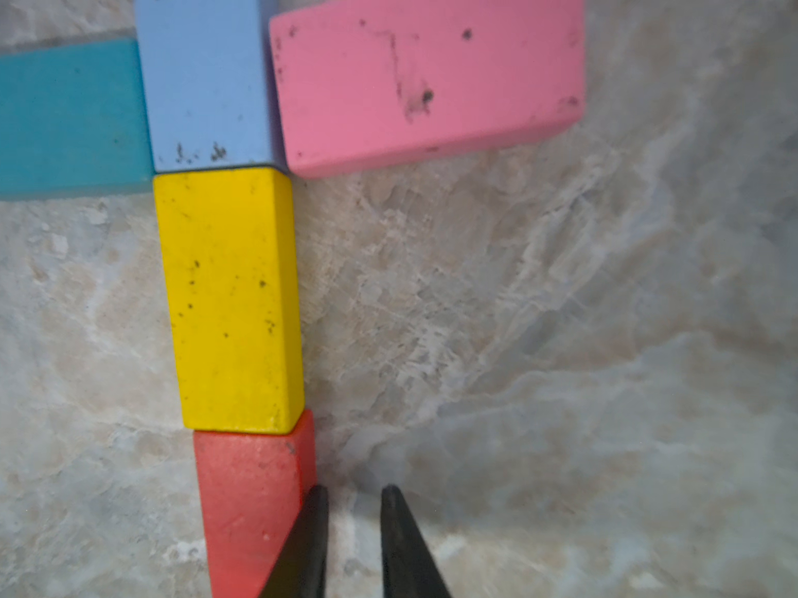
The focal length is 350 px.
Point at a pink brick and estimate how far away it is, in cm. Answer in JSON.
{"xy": [408, 80], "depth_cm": 7.0}
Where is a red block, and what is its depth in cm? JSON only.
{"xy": [258, 476], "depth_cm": 9.0}
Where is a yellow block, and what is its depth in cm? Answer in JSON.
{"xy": [227, 211], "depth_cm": 8.0}
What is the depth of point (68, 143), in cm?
8.3
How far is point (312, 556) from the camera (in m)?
0.069
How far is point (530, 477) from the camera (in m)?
0.096
